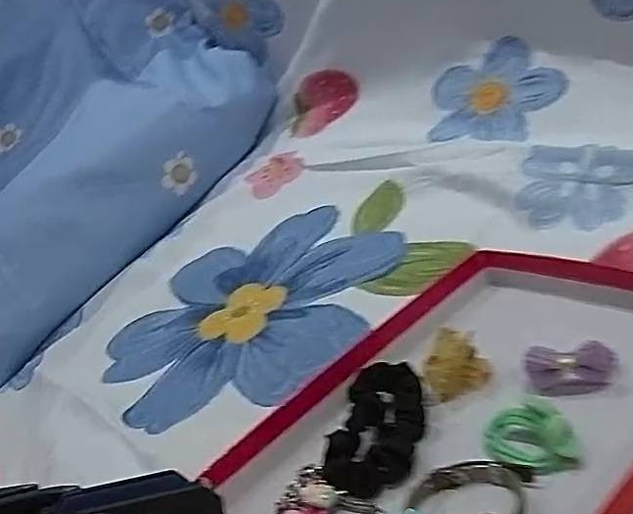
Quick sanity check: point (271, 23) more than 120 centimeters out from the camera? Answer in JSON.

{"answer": false}

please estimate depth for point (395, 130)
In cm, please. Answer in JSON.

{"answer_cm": 64.5}

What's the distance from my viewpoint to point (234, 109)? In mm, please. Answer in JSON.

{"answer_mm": 782}

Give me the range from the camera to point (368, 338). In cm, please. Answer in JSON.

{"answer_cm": 39.1}

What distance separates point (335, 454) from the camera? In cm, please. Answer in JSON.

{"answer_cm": 31.7}

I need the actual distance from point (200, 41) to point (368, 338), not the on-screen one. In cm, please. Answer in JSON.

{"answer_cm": 64.6}

